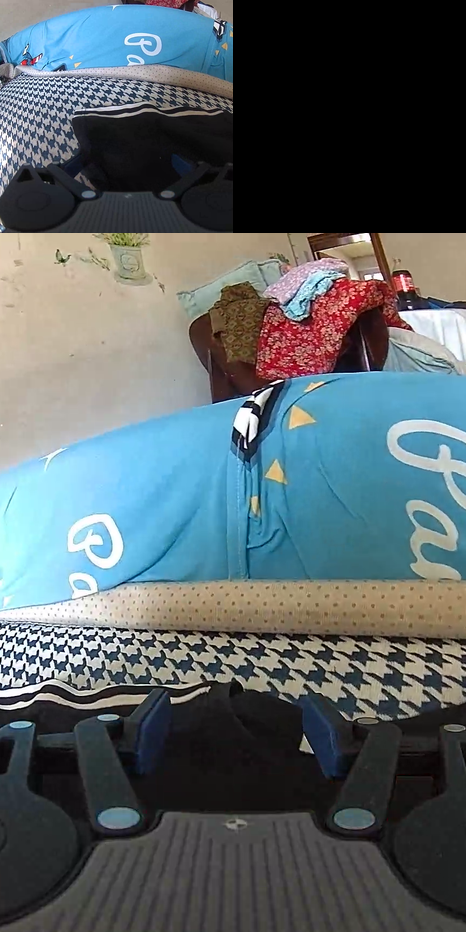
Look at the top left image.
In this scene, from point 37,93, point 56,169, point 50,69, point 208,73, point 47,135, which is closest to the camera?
point 56,169

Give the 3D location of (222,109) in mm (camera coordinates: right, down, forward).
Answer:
(198, -16, 194)

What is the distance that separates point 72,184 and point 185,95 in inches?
10.00

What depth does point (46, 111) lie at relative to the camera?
243 mm

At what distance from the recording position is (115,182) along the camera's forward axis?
0.139m

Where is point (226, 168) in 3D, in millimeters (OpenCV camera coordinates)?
(77, 36, 65)

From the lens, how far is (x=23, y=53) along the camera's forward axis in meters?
0.373

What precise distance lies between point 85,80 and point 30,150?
20.0 cm

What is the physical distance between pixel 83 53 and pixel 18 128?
0.753 feet

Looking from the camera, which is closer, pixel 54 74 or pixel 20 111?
pixel 20 111

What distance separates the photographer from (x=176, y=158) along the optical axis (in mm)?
114

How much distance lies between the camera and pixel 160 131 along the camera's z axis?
17.7 cm

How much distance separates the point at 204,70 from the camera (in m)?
0.245

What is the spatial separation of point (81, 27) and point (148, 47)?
0.182 meters

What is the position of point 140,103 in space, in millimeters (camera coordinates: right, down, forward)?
(40, -21, 221)

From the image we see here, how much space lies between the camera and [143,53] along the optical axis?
264 millimetres

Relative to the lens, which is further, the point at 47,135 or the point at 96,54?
the point at 96,54

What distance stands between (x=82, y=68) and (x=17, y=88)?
0.223 metres

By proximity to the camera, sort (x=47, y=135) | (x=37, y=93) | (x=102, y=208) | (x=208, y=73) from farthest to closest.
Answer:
(x=37, y=93) → (x=208, y=73) → (x=47, y=135) → (x=102, y=208)

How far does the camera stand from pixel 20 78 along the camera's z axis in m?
0.384

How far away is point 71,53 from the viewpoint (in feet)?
1.026

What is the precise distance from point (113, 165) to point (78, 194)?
0.315 feet

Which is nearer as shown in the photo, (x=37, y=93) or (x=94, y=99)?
(x=94, y=99)
